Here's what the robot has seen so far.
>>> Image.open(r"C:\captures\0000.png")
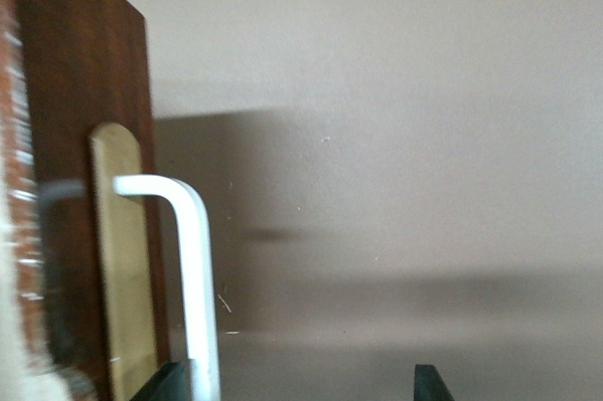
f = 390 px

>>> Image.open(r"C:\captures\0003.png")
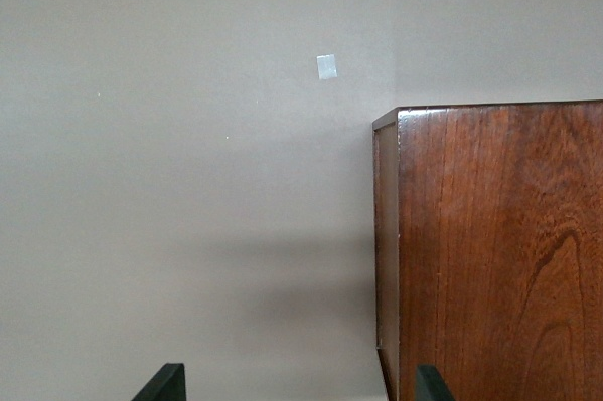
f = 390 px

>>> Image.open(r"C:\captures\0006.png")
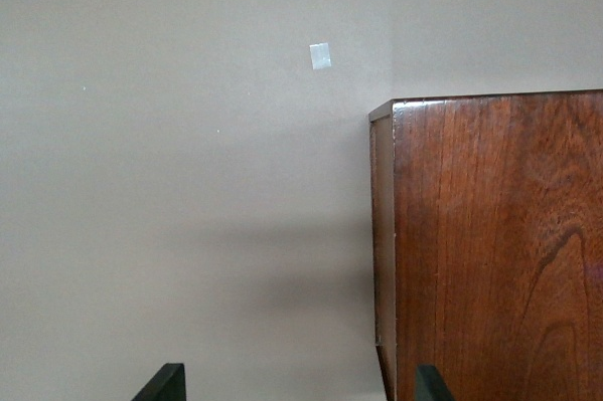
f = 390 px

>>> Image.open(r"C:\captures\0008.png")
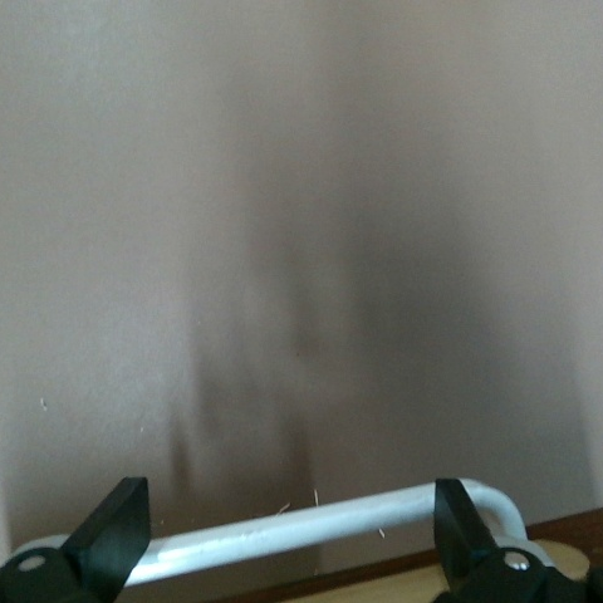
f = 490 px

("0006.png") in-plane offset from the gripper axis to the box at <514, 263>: right by 6.9 inches, up by 0.5 inches
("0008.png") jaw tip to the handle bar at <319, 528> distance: 0.6 inches
